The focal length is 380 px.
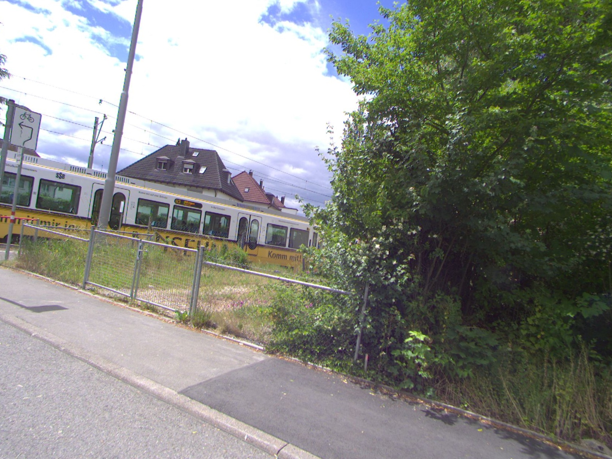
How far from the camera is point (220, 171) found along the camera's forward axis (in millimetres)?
42730

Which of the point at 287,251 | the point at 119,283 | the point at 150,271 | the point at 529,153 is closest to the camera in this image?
the point at 529,153

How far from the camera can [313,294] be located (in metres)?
5.64

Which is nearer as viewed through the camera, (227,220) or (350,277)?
(350,277)

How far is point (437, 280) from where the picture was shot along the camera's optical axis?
4.85m

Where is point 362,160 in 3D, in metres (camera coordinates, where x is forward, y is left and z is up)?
(4.85, -0.71, 0.85)

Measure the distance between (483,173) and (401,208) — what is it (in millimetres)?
1175

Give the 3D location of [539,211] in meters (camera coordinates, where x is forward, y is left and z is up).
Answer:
(4.10, -2.44, 0.18)

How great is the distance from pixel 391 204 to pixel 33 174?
15.6m

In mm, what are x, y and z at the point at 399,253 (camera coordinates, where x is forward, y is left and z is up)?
(4913, -1196, -301)

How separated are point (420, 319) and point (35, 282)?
24.2ft

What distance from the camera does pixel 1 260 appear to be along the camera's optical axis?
31.1 ft

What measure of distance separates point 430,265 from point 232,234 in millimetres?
15836

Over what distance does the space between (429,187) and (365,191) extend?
94 cm

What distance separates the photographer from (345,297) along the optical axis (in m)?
5.03

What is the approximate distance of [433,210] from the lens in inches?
171

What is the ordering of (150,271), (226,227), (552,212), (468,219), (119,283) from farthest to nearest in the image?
(226,227)
(150,271)
(119,283)
(552,212)
(468,219)

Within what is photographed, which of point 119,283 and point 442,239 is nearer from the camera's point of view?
point 442,239

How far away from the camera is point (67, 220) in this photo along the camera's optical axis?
15.3 meters

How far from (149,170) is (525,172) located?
42.4m

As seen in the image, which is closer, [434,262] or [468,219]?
[468,219]

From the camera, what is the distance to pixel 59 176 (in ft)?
49.8

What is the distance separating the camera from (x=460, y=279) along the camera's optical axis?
17.8 ft
